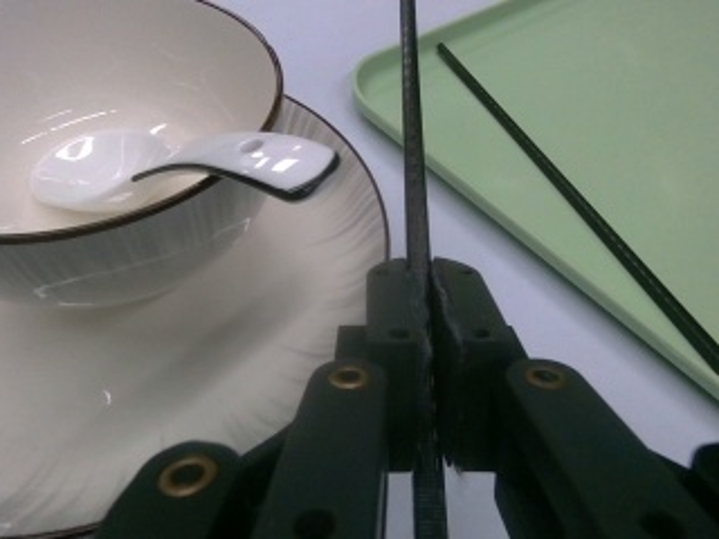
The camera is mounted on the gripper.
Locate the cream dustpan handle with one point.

cream dustpan handle not visible

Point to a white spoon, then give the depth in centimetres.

[223, 158], 11.3 centimeters

